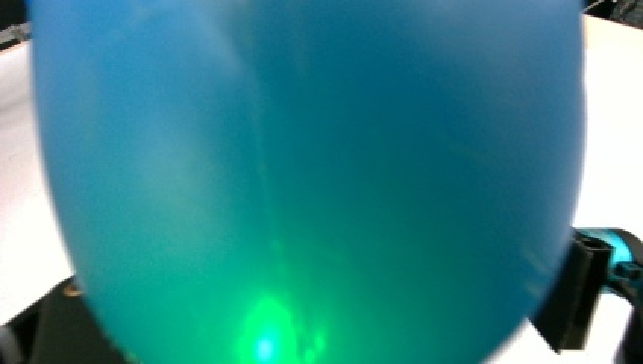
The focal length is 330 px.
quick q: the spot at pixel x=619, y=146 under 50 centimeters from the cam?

yes

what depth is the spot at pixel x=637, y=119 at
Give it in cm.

21.5

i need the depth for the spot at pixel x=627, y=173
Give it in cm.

19.0

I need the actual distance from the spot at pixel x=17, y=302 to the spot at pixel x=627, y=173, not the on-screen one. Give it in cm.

36.9

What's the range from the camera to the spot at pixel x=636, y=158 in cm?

19.6

